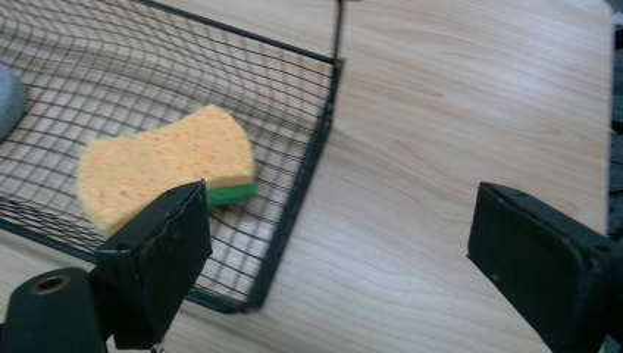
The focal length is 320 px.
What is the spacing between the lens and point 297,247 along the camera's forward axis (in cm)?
21.5

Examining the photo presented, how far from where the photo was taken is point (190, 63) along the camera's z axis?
0.891ft

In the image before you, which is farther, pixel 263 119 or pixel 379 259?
pixel 263 119

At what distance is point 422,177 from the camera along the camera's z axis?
23.8 centimetres

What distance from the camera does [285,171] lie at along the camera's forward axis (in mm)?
236

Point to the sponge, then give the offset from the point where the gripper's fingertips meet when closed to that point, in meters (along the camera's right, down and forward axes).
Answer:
(165, 165), offset (-0.096, -0.013, 0.078)

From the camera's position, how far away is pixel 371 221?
0.224 m

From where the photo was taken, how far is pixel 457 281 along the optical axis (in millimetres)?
210

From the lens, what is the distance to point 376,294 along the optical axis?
0.206 meters

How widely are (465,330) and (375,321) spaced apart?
5.7cm

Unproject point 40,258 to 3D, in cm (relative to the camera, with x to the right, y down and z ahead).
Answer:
(-17.7, 5.4, 20.7)

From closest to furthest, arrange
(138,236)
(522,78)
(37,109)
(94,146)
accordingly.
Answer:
(138,236) → (94,146) → (37,109) → (522,78)

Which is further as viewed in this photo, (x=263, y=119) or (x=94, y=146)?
(x=263, y=119)

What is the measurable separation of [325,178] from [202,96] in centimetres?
12.2

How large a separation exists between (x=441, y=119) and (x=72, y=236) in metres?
0.279

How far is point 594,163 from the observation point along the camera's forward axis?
247mm

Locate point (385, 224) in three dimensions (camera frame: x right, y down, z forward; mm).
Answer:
(52, 34, 223)

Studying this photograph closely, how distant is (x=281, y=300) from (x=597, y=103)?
305 millimetres
